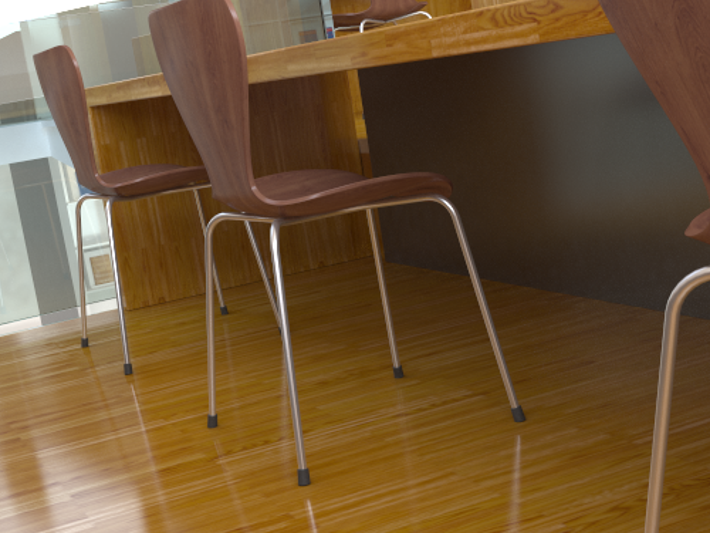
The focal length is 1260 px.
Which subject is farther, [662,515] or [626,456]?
[626,456]

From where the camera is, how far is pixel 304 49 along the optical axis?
77.4 inches

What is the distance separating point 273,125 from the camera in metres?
3.56

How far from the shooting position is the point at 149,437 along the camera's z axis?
2.14 m

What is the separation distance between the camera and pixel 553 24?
1356mm

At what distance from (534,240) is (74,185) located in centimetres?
129

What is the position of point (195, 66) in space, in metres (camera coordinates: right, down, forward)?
(-0.23, -0.29, 1.82)

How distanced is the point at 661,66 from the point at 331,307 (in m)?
2.09

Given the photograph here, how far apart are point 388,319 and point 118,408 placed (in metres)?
0.55

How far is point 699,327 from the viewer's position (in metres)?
2.31

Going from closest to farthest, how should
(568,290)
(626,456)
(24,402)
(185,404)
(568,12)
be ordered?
(568,12)
(626,456)
(185,404)
(24,402)
(568,290)

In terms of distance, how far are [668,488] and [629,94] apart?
1080 mm

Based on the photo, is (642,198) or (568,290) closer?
(642,198)

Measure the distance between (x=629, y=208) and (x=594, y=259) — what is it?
0.18 metres

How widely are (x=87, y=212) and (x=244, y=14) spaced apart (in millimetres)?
727

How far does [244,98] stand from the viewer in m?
1.74

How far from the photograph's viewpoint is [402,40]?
1.67 metres

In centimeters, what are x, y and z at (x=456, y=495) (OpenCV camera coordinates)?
(13, 30, 164)

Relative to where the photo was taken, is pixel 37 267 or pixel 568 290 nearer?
pixel 568 290

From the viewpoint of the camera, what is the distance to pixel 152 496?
1.82 meters

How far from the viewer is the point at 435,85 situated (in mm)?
3121

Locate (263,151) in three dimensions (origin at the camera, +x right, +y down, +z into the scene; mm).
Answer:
(-258, -322, 3552)

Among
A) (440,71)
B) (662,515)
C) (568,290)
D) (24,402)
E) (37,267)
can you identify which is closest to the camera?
(662,515)
